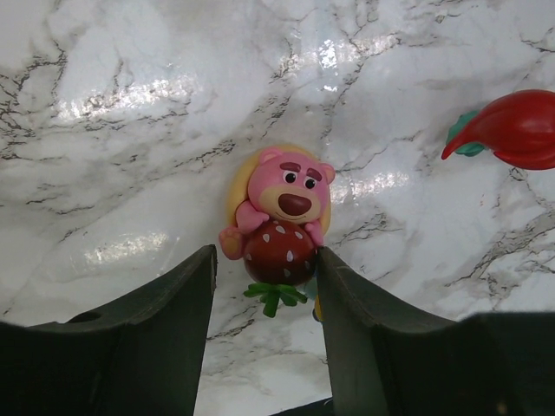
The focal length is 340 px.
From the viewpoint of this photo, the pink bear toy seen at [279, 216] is fourteen centimetres away.
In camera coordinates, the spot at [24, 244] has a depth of seventeen centimetres.
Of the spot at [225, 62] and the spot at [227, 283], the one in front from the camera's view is the spot at [225, 62].
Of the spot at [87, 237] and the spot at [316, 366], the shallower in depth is the spot at [87, 237].
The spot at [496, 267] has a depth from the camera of twenty-two centimetres.
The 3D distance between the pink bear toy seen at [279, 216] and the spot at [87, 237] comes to ten centimetres.
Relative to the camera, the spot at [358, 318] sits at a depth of seven centimetres.
